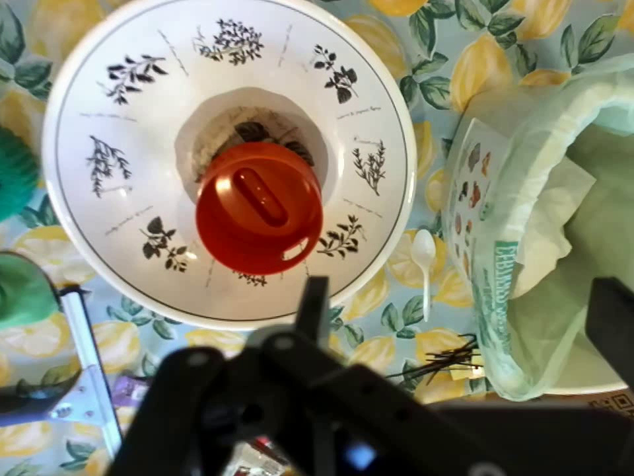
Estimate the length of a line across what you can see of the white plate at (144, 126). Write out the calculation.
True size ~ 32.6 cm
Edges: (42, 165), (417, 165)
Size in pixels = 417 - 42 = 375 px
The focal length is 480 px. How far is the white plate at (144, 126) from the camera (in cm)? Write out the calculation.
Depth = focal length * true size / size in pixels = 480 * 32.6 / 375 = 41.7 cm
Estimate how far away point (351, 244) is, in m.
0.532
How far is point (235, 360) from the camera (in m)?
0.116
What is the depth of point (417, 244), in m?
0.585
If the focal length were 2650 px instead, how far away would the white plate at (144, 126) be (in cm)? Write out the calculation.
Depth = focal length * true size / size in pixels = 2650 * 32.6 / 375 = 230.4 cm
